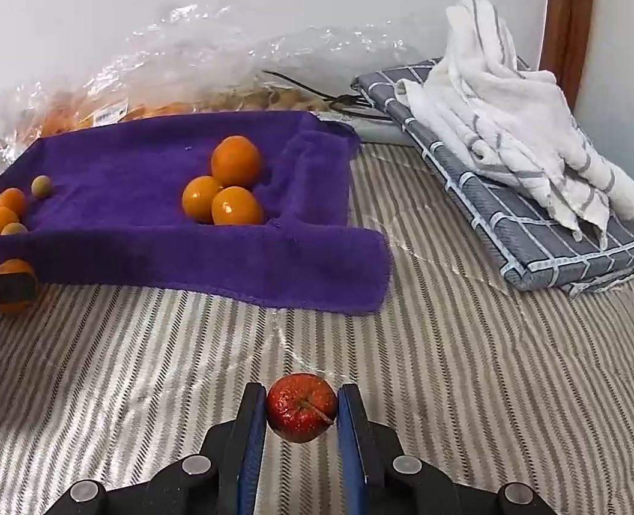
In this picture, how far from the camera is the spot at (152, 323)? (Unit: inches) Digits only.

7.5

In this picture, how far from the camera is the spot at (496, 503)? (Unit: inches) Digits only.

2.2

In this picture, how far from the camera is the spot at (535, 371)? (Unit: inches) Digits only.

6.7

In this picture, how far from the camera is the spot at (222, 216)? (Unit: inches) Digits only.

8.9

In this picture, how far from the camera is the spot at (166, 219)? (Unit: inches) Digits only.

10.1

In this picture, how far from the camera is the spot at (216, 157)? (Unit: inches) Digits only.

10.6

